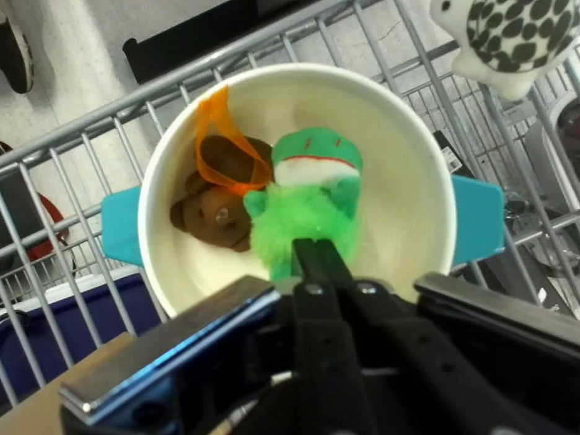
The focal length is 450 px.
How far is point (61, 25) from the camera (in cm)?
94.0
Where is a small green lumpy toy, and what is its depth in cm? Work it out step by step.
Pixel: (302, 208)
Opposite edges: (247, 211), (360, 193)
Size in the image = sqrt((360 - 247)**2 + (211 - 193)**2) = 114 px
Real size ~ 4.4 cm
Depth = focal length * real size / size in the image = 450 * 4.4 / 114 = 17.4 cm
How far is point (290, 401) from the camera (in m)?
0.09
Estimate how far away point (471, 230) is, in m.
0.17
